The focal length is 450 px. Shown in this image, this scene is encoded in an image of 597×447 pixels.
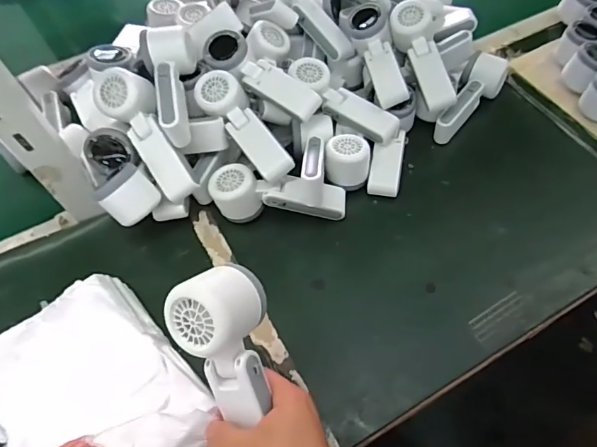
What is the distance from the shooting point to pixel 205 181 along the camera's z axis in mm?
576

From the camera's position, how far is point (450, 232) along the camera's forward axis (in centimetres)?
56.1

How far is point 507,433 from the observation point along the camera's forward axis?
3.249 feet

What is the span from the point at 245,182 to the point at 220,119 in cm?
9.0

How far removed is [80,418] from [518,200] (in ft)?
1.82

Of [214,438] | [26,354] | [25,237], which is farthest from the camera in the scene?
[25,237]

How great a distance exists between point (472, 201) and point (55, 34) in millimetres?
979

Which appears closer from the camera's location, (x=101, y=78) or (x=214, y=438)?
(x=214, y=438)

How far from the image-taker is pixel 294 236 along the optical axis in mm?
575

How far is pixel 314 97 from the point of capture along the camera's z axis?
0.58 metres

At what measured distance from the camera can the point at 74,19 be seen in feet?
3.60

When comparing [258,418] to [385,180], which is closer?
[258,418]

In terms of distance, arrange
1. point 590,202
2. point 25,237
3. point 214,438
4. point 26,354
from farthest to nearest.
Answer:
point 25,237, point 590,202, point 26,354, point 214,438

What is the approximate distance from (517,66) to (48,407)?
765 millimetres

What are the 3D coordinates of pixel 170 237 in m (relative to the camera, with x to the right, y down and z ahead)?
(-0.157, 0.019, 0.594)

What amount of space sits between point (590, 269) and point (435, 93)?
294mm

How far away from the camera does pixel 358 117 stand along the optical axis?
23.96 inches

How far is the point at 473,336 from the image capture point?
0.47 m

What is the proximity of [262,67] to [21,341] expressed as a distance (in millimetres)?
411

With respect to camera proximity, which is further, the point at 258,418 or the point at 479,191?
the point at 479,191

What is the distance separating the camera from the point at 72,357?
47.0cm

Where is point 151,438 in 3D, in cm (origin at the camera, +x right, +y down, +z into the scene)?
(-11.4, 17.0, 36.9)

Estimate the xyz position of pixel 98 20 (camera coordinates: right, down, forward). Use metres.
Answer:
(-0.446, -0.462, 1.127)
